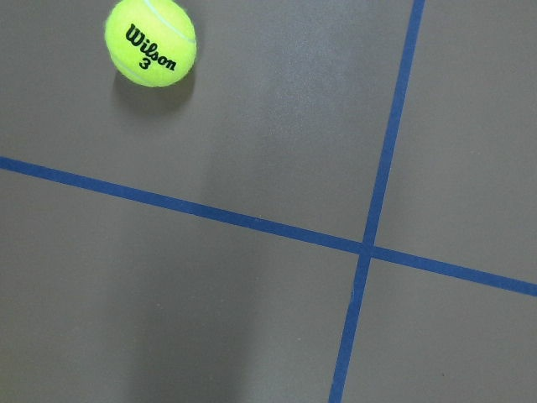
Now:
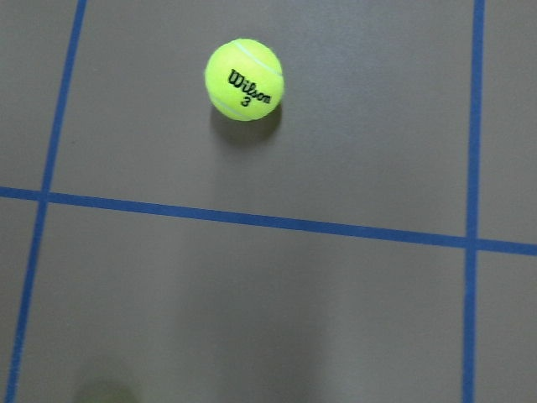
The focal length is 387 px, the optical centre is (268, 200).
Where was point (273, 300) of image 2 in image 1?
[153, 285]
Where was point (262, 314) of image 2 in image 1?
[139, 299]
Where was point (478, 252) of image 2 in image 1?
[372, 260]
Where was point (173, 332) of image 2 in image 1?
[37, 308]
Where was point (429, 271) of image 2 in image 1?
[320, 273]
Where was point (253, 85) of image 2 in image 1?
[154, 46]
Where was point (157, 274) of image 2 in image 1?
[28, 241]
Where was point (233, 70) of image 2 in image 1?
[133, 26]
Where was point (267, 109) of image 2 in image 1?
[172, 77]
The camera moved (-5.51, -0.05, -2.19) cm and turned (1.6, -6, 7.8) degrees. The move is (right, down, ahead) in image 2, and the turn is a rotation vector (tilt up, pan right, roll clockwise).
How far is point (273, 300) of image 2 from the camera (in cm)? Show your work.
Same point in image 1: (153, 285)
Lens distortion: small
With the camera's turn undone = (153, 285) rotated by (-1.6, 6, -7.8) degrees = (208, 306)
Parallax in x = 208 − 273 = -65 px
Pixels from centre = 208 − 268 = -60 px
Depth = (focal length × move right − pixels from centre × move ahead) / parallax = (387 × (-5.51) − (-60) × (-2.19)) / (-65) = (-2132.37 − 131.4) / (-65) = -2263.77 / (-65) = 34.8 cm
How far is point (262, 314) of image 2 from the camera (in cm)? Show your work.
Same point in image 1: (139, 299)
Lens distortion: small
With the camera's turn undone = (139, 299) rotated by (-1.6, 6, -7.8) degrees = (197, 321)
Parallax in x = 197 − 262 = -65 px
Pixels from centre = 197 − 268 = -71 px
Depth = (focal length × move right − pixels from centre × move ahead) / parallax = (387 × (-5.51) − (-71) × (-2.19)) / (-65) = (-2132.37 − 155.49) / (-65) = -2287.86 / (-65) = 35.2 cm
